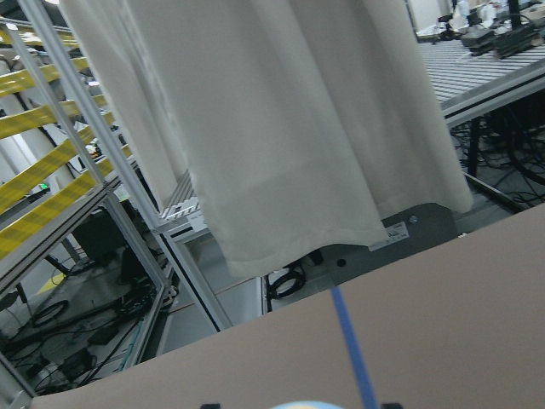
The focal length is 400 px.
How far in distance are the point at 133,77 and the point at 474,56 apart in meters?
1.060

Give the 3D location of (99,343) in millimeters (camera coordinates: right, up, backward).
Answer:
(-937, -744, -2135)

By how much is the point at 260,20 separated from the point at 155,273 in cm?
184.2

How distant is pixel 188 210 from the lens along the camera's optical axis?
3.373ft

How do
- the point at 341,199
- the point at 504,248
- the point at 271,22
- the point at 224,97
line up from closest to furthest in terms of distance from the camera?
1. the point at 504,248
2. the point at 271,22
3. the point at 224,97
4. the point at 341,199

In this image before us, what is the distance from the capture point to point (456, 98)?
0.950 meters

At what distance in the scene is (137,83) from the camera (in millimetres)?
1231

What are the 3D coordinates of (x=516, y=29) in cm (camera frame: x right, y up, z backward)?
(66.6, 48.2, -107.2)

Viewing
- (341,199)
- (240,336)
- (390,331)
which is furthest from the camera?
(341,199)

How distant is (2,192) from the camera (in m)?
1.449

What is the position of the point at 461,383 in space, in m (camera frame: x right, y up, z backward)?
(0.133, -0.125, -0.277)

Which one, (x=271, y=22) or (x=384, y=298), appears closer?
(x=384, y=298)

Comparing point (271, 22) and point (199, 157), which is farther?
point (199, 157)

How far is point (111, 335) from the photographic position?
2.167 meters

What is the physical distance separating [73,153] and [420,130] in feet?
5.698

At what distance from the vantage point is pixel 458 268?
37.9 cm

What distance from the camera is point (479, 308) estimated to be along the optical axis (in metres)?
0.326

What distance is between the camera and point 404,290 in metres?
0.386

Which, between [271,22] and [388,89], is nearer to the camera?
[271,22]

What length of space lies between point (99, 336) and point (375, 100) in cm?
198.5

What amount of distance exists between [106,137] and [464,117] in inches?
33.72

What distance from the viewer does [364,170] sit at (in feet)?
3.171

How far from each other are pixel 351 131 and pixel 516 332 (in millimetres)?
698
